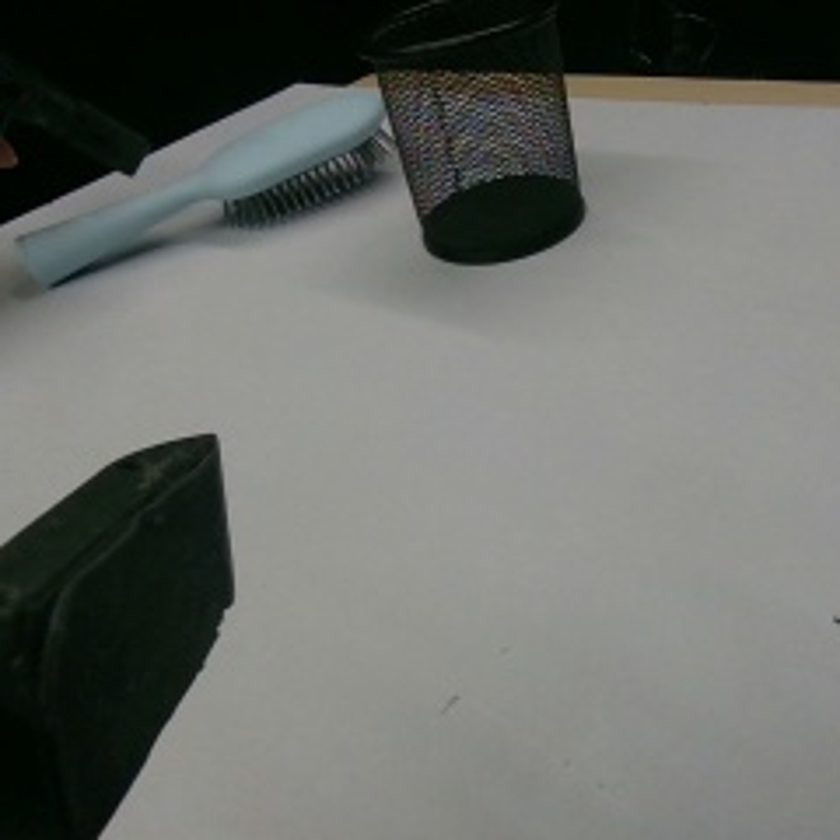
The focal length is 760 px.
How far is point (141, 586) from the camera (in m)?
0.068
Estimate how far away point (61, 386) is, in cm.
34.8
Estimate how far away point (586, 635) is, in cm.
19.7
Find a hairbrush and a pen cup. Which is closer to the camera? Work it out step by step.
Hairbrush: pixel (299, 162), depth ≈ 42.4 cm
Pen cup: pixel (463, 54), depth ≈ 29.5 cm
Compare the depths: 29.5 < 42.4
Closer to the camera: pen cup
